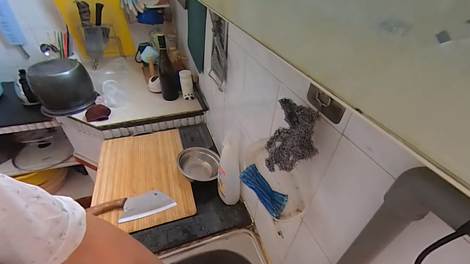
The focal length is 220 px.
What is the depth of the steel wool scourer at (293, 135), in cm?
30.8
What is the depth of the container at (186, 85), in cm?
103.1
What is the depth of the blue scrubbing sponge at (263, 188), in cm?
37.5
